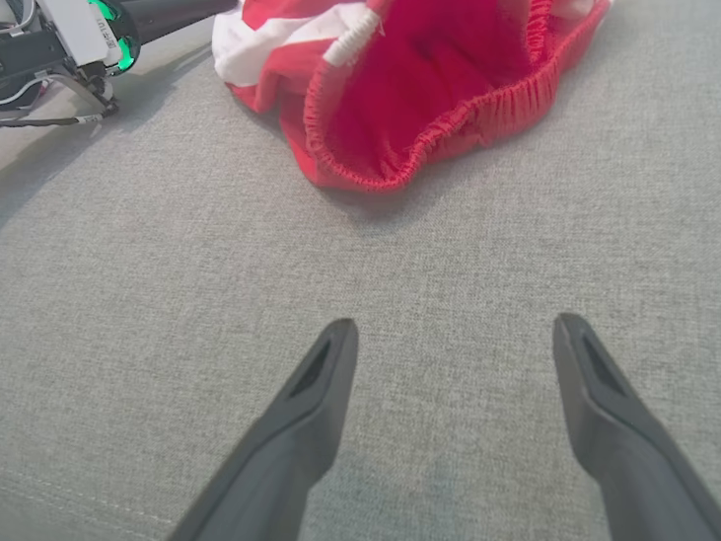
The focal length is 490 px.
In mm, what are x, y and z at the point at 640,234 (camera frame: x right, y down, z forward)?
(86, -11, 139)

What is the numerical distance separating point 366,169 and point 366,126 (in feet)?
0.073

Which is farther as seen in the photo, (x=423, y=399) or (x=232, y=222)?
(x=232, y=222)

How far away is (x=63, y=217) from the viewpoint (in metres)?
0.277

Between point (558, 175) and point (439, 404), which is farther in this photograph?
point (558, 175)

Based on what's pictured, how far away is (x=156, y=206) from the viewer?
0.814 ft

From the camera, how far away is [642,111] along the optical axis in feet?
0.548

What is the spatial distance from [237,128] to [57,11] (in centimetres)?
10.3

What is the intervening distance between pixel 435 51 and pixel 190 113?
6.27 inches

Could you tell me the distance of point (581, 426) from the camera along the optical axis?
0.252ft

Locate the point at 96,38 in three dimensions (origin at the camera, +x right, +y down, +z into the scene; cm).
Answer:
(-13.8, -12.3, 28.8)

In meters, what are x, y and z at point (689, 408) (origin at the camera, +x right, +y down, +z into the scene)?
(0.083, 0.035, 0.109)

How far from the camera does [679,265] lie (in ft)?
0.421

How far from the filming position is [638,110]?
0.552 feet

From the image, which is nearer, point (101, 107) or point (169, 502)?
point (169, 502)

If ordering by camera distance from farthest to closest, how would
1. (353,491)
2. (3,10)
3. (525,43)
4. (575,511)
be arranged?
(3,10) > (525,43) > (353,491) > (575,511)

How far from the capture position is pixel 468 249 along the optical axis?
0.528ft

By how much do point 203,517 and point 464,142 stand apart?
154 millimetres

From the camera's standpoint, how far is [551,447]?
11.9cm

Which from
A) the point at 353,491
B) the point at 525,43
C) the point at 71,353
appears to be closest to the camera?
the point at 353,491

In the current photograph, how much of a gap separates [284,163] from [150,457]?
129 mm

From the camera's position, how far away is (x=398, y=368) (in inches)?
5.88

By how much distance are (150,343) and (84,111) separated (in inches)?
8.31
